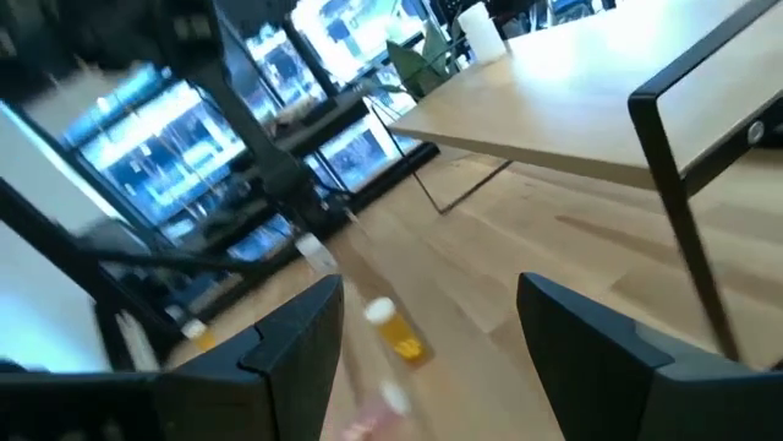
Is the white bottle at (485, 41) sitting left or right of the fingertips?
right

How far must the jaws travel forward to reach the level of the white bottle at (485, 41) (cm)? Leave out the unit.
39.4

